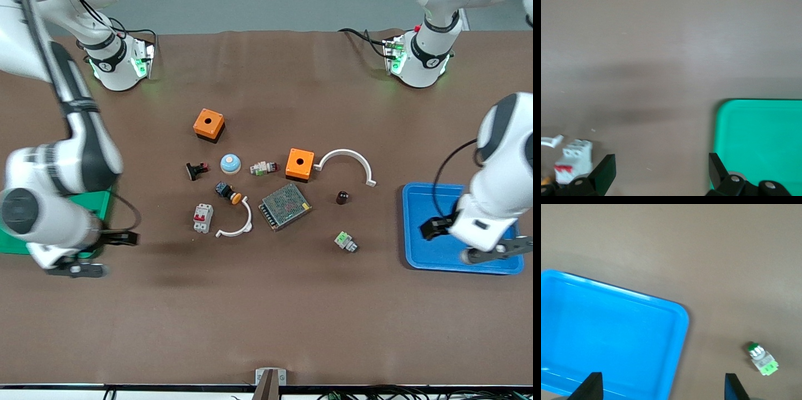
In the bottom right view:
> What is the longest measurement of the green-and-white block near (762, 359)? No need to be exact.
Around 3 in, longest side.
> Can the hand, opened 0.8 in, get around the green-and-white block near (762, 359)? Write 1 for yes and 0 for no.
0
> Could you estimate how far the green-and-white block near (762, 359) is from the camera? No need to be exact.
The green-and-white block near (762, 359) sits about 16 in away.
